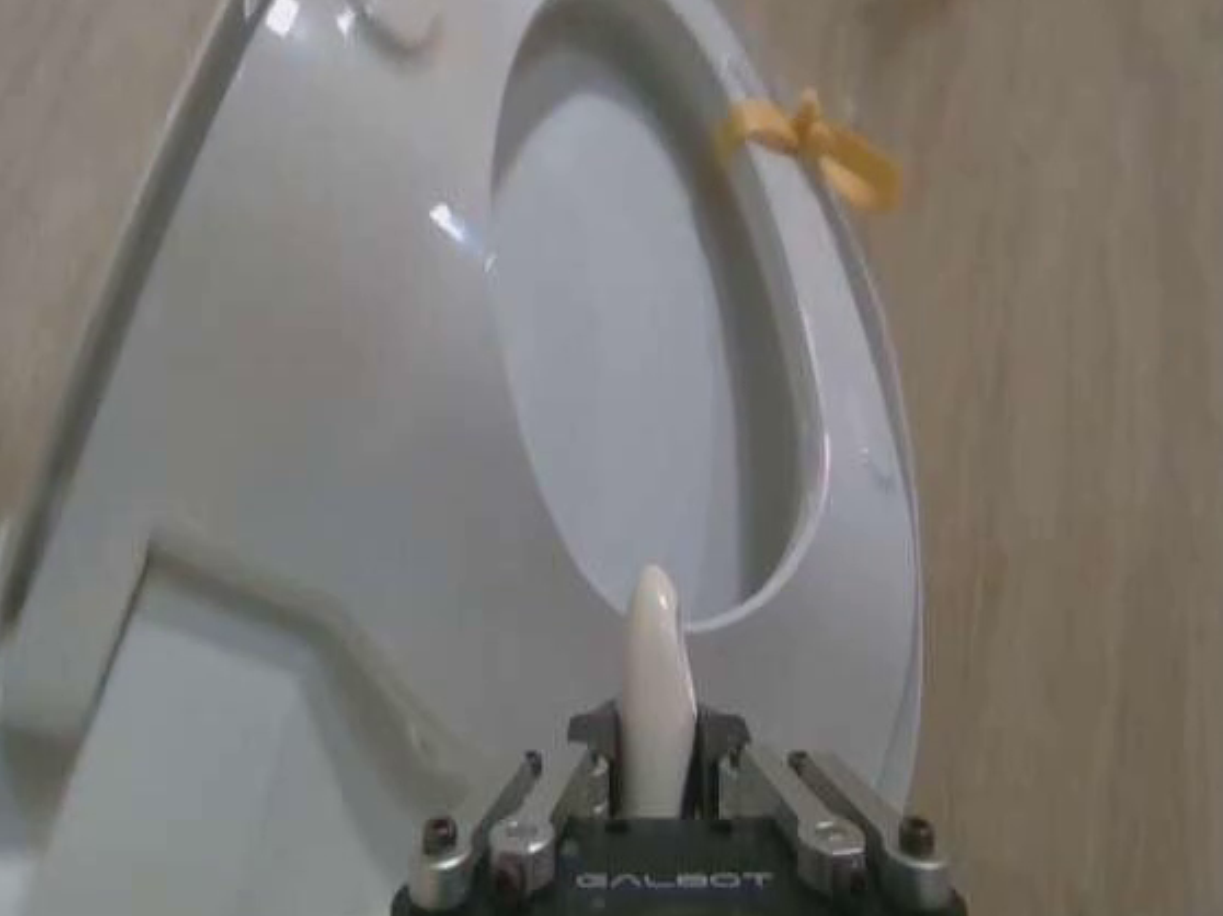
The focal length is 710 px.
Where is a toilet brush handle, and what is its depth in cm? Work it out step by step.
Pixel: (656, 691)
Endpoints: (621, 692), (695, 692)
Size in pixels = 695 − 621 = 74 px
Real size ≈ 1.9 cm
Distance from the camera = focal length × real size / size in pixels = 710 × 1.9 / 74 = 18.2 cm
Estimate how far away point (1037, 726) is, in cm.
56.8
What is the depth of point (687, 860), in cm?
12.4
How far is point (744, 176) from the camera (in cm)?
43.4
